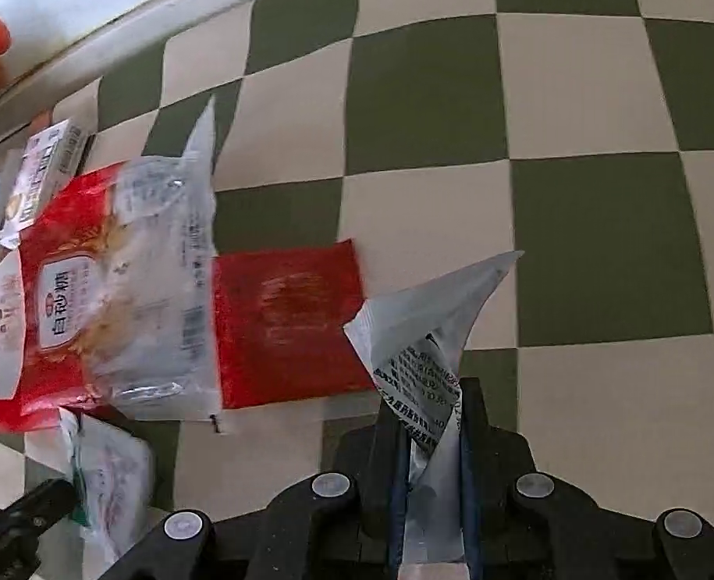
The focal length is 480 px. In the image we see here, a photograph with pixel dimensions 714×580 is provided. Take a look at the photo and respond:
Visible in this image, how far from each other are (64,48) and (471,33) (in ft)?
1.188

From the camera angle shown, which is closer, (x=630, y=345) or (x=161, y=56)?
(x=630, y=345)

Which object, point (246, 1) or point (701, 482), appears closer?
point (701, 482)

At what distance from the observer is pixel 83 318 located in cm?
24.6

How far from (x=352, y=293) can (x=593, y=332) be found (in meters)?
0.095

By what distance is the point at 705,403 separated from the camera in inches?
5.38

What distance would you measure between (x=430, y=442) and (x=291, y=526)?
0.123 ft

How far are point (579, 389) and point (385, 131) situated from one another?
13.9 cm

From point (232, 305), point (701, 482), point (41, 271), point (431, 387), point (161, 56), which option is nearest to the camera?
point (431, 387)

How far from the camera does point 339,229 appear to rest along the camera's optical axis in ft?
0.687

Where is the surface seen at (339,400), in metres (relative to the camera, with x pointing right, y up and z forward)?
(-0.008, -0.043, 0.188)

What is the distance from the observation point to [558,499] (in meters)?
0.067

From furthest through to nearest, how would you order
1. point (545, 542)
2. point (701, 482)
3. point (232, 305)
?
point (232, 305) > point (701, 482) > point (545, 542)

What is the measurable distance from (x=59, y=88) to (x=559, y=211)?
1.461 feet

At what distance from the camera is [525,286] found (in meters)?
0.174

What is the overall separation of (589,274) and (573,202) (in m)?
0.030

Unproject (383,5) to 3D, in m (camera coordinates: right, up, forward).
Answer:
(0.010, 0.156, 0.236)

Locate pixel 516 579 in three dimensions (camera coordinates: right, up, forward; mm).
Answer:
(23, -45, 62)

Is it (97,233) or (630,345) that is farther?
(97,233)

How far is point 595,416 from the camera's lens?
0.151 m

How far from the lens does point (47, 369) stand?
239mm

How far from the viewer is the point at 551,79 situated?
0.631 feet

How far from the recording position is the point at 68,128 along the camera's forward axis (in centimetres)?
31.5
